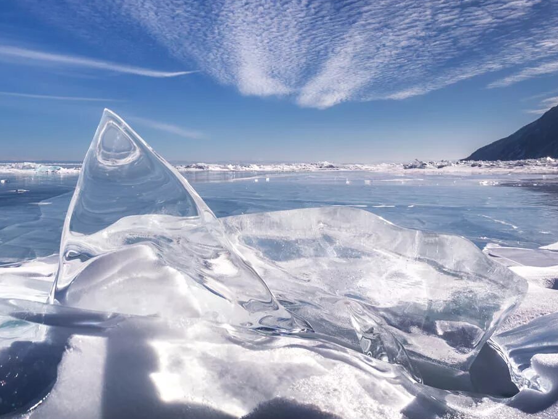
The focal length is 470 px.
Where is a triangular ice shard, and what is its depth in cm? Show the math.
Location: (153, 244)
Endpoints: (79, 181), (299, 329)
Span in pixels = sqrt((299 - 79)^2 + (329 - 181)^2) = 265 px
True span: about 50.4 cm
Distance from the camera = focal length * true span / span in pixels = 470 * 50.4 / 265 = 89.4 cm
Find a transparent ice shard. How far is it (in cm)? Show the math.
Location: (382, 284)
Endpoints: (224, 220), (496, 326)
Span in pixels = sqrt((496 - 224)^2 + (326 - 220)^2) = 292 px
True span: about 62.6 cm
Distance from the camera = focal length * true span / span in pixels = 470 * 62.6 / 292 = 100.8 cm
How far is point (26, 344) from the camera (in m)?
0.68
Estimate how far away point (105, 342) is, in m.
0.67
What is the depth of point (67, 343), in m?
0.67
